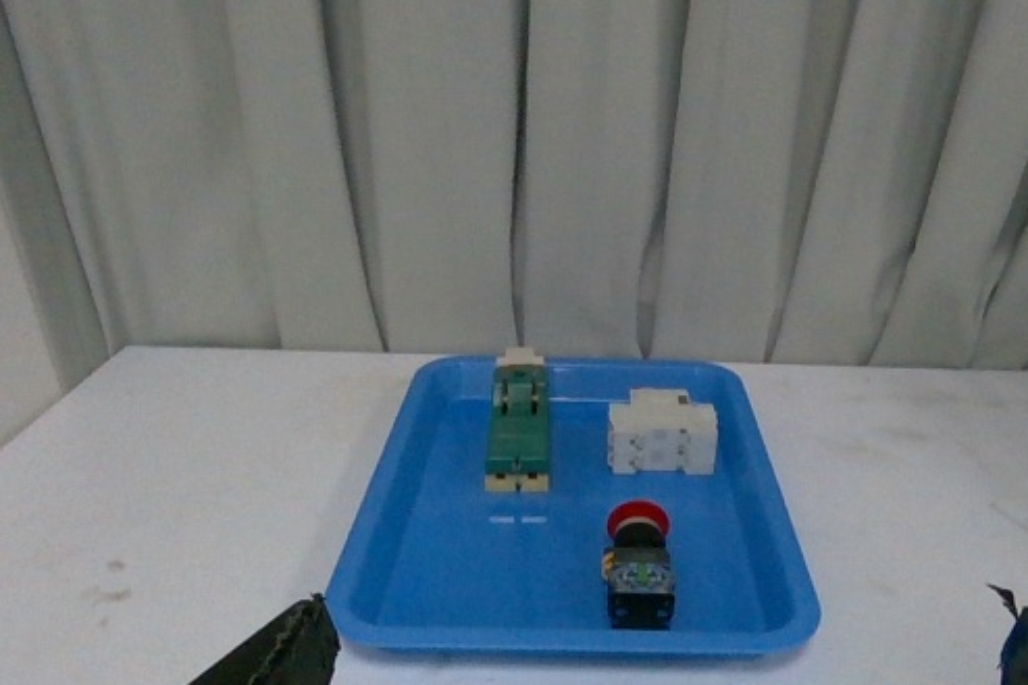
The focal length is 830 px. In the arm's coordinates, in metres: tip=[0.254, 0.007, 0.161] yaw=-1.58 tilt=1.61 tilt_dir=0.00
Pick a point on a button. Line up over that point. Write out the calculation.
Button: at (637, 565)
Spot straight below the gripper: below the image
Error right in the image ≈ 0.026 m
Error up in the image ≈ 0.284 m
Image right, in the arm's axes = (cos(yaw), sin(yaw)) = (cos(-1.58), sin(-1.58)) = (-0.009, -1.000)
Image up, in the arm's axes = (-sin(yaw), cos(yaw)) = (1.000, -0.009)
Move = error right × image right + error up × image up = 0.026 × (-0.009, -1.000) + 0.284 × (1.000, -0.009) = (0.284, -0.029) m
New position = tip + move = (0.254, 0.007) + (0.284, -0.029) = (0.538, -0.022) m
Length of the move = √(0.284² + (-0.029)²) = 0.285 m
Lined up before moving (within 0.02 m)? 0.285 ≥ 0.02, so no
